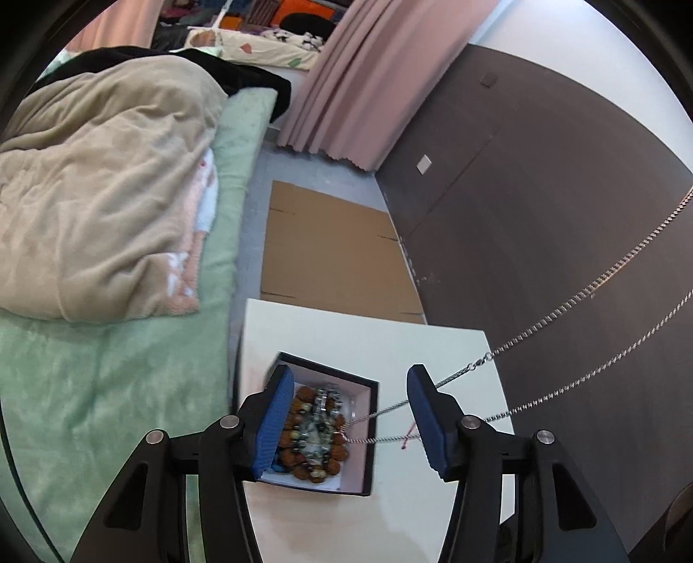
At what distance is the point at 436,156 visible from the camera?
117.1 centimetres

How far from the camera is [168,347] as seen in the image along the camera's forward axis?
0.232m

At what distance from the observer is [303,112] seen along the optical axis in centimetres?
118.9

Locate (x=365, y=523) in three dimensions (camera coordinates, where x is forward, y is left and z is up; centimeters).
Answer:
(21.5, -1.8, -24.1)

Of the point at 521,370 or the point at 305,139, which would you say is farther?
the point at 305,139

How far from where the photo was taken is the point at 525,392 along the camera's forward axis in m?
0.662

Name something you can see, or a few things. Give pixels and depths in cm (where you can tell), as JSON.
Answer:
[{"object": "grey bead bracelet", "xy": [319, 427]}, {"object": "dark panelled wall", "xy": [541, 194], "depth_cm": 67.1}, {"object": "black jewelry box", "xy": [367, 432], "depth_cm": 23.3}, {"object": "beige duvet", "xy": [100, 191]}, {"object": "white table", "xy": [368, 347], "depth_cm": 35.4}, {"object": "silver chain necklace", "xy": [585, 294]}]

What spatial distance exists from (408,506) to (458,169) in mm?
1233

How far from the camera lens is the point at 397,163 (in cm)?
149.3

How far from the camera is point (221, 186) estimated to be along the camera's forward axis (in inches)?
15.85

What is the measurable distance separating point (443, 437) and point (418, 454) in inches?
10.92

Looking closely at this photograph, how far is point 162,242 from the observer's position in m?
0.250

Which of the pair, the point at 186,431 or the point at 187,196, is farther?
the point at 187,196

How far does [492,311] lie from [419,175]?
853 millimetres

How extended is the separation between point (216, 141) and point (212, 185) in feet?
0.642

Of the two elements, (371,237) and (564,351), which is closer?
(564,351)

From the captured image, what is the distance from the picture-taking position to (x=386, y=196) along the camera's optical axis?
155.9cm

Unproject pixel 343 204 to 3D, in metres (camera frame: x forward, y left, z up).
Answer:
(1.353, 0.027, 0.514)
